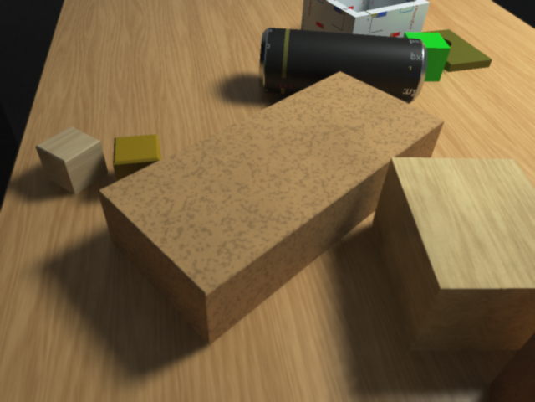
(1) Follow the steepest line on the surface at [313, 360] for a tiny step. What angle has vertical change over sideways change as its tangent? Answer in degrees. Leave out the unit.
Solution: 0
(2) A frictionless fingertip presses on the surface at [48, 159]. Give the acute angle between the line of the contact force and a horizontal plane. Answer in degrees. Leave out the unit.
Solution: 0
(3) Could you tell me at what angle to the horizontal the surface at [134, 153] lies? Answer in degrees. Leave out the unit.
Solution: 0
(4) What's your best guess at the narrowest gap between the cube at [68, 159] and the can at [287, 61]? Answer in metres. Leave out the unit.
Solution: 0.144
